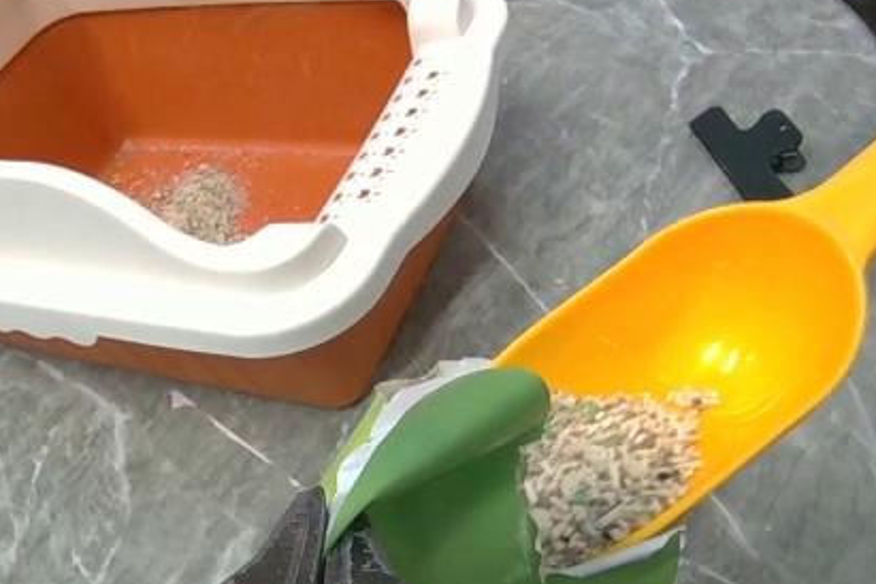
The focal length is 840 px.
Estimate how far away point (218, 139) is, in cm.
64.4
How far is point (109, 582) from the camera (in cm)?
44.4
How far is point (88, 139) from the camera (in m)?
0.662
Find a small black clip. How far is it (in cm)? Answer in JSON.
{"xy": [749, 139], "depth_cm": 49.7}
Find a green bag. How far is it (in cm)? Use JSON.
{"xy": [499, 542], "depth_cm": 17.1}
